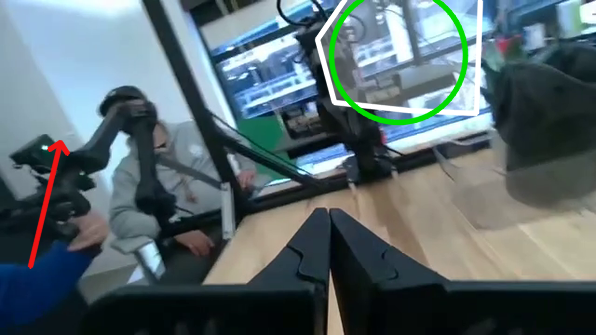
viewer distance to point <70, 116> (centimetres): 222.0
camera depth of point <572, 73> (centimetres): 37.1
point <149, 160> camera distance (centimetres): 85.6
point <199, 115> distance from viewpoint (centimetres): 75.1
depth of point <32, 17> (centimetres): 210.2
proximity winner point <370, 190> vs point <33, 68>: point <370, 190>
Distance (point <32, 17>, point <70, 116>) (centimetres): 70.8
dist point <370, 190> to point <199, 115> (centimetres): 45.7
